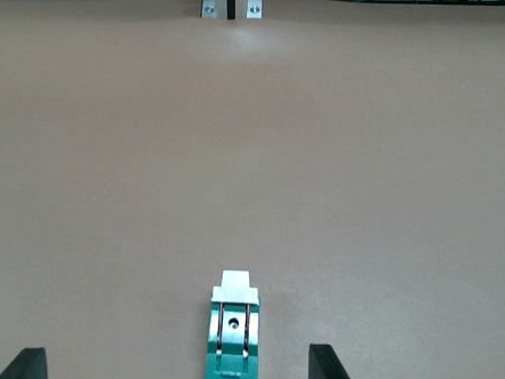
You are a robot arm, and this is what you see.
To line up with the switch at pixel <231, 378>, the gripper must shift right.
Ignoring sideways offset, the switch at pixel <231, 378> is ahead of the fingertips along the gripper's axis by 6.9 inches.
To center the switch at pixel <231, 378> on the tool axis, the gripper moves 1.1 inches to the right and 4.1 inches down.
